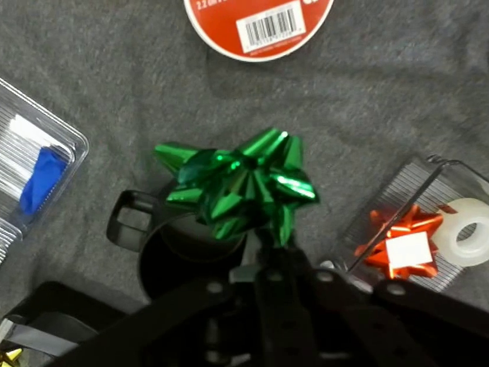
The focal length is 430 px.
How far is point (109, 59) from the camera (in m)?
0.319
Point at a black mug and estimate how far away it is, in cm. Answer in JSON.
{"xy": [184, 255], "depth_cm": 35.2}
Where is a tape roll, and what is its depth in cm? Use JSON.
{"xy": [466, 252], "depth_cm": 35.3}
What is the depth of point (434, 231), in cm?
34.6
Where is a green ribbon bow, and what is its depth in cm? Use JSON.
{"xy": [244, 186], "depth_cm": 14.6}
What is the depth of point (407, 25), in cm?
30.6
